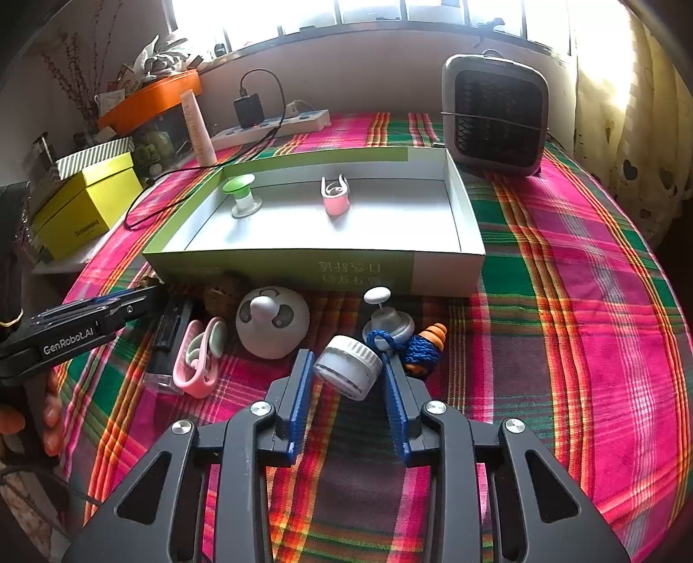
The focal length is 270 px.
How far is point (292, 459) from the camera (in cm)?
6.6
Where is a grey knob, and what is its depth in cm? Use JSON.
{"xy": [388, 323], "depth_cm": 12.0}
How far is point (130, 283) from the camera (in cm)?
20.8
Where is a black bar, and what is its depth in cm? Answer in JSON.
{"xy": [171, 329], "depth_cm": 13.5}
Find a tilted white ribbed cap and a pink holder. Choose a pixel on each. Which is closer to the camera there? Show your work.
Tilted white ribbed cap: pixel (349, 366), depth ≈ 10.5 cm
Pink holder: pixel (336, 197), depth ≈ 20.2 cm
Depths: 10.5 < 20.2
Closer to the camera: tilted white ribbed cap
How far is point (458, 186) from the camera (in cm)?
17.6
